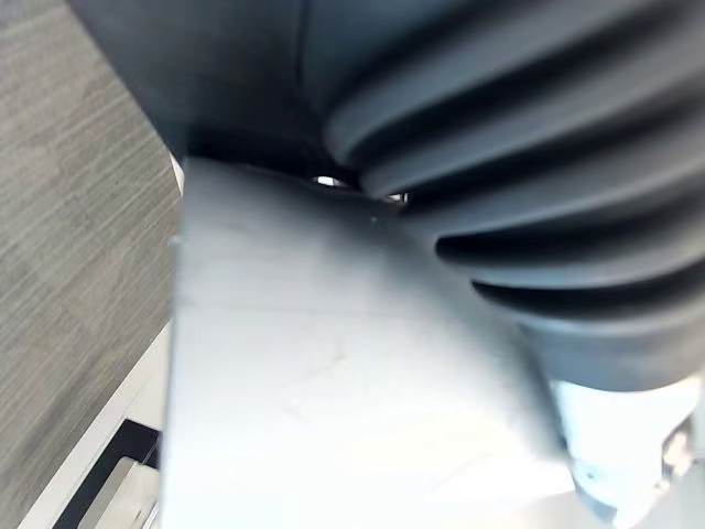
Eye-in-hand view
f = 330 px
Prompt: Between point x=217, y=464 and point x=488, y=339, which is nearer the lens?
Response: Point x=217, y=464.

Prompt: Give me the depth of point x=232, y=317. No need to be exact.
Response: Roughly 7 cm.

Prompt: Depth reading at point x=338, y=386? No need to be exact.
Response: Roughly 7 cm.

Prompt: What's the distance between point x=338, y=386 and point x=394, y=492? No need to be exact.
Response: Roughly 2 cm.

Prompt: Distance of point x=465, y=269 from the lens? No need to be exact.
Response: Roughly 6 cm.

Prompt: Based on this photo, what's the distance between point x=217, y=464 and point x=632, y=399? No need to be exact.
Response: Roughly 7 cm.

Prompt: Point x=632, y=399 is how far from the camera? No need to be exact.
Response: Roughly 6 cm.

